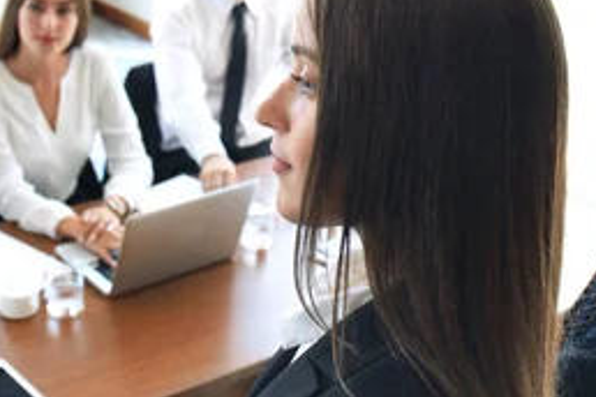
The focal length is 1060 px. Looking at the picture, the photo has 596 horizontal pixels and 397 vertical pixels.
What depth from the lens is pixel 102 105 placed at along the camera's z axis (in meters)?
3.09

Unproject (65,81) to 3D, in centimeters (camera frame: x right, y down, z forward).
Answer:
(-67, -34, 300)

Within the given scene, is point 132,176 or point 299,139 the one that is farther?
point 132,176

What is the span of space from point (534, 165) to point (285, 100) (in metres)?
0.25

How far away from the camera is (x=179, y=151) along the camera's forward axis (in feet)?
11.4

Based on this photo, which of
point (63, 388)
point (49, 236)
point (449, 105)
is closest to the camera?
point (449, 105)

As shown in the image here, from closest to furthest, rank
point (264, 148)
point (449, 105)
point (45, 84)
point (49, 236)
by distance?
point (449, 105) → point (49, 236) → point (45, 84) → point (264, 148)

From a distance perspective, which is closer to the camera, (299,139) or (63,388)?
(299,139)

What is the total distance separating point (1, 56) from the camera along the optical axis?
290 centimetres

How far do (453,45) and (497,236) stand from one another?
0.17 meters

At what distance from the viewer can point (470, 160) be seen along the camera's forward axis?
3.03 ft

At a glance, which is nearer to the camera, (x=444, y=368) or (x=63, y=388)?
(x=444, y=368)

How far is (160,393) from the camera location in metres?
1.86

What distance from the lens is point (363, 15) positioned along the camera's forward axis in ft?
3.03

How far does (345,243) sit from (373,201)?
0.25 feet

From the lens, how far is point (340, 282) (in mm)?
1020

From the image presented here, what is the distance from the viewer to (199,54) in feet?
11.9

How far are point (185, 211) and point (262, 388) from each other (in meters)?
0.96

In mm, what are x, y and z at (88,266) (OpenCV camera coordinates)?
(-454, 148, 2272)

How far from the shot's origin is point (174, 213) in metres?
2.10

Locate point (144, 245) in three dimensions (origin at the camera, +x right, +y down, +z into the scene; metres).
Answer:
(-0.31, 0.09, 2.10)

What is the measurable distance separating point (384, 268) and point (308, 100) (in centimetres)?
17

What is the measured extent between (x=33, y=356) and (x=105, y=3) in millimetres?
5160
